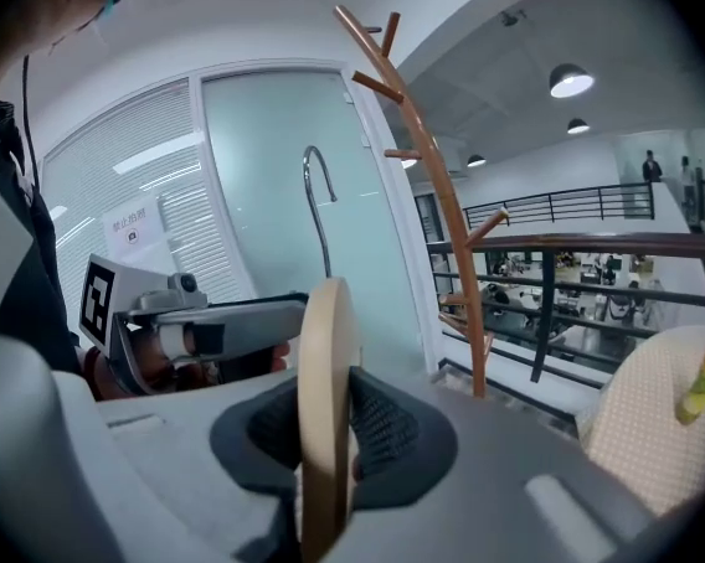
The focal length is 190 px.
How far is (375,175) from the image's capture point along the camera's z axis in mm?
1084

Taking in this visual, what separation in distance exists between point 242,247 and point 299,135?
0.692 metres

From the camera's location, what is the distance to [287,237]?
0.891m

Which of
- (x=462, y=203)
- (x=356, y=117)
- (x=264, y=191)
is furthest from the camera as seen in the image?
(x=462, y=203)

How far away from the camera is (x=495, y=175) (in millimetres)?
4978

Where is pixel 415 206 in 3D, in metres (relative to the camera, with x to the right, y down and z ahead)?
(0.426, -0.501, 1.181)

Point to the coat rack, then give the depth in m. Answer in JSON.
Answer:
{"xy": [447, 194], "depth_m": 0.281}

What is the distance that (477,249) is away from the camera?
106.1cm

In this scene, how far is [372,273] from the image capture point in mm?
1140

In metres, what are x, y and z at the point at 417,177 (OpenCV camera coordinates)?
(1.898, -2.940, 4.818)

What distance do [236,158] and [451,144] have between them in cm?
480.7

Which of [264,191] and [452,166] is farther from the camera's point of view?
[452,166]

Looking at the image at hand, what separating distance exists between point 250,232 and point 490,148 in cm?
713.1

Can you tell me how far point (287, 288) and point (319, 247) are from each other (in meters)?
0.274

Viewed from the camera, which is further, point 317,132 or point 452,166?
point 452,166

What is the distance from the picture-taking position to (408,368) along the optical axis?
1.391m

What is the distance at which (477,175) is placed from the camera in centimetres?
550.1

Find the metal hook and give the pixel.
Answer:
(307, 176)

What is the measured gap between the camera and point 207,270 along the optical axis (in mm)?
722
